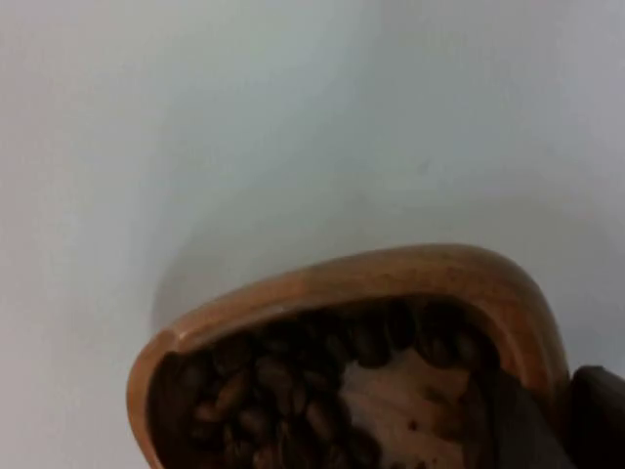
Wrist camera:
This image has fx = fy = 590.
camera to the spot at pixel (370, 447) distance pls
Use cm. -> Maybe 13.6 centimetres.
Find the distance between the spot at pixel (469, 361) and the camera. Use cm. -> 12.4 centimetres.
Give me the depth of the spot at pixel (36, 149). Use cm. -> Estimated at 15.9 centimetres.
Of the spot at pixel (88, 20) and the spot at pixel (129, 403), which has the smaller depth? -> The nearer one is the spot at pixel (129, 403).
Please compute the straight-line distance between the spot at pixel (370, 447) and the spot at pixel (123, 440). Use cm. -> 7.5 centimetres or so.
